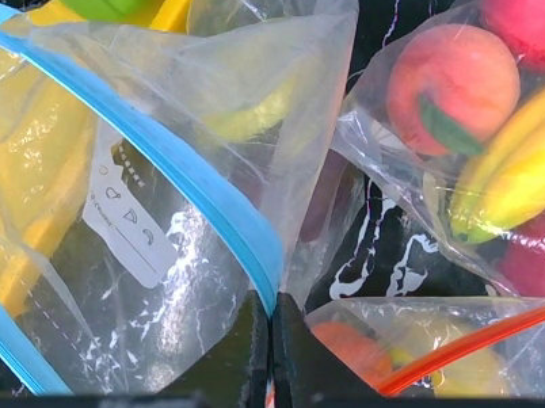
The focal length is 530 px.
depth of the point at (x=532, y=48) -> 294 millimeters.
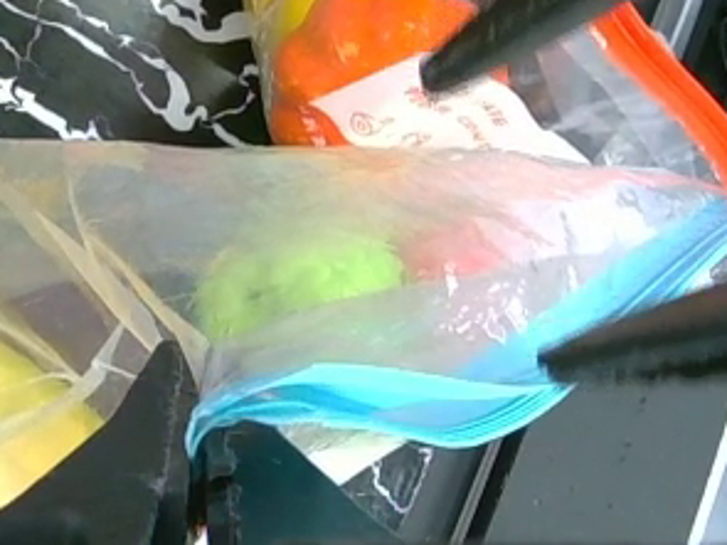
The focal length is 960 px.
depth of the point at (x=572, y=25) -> 123 millimeters.
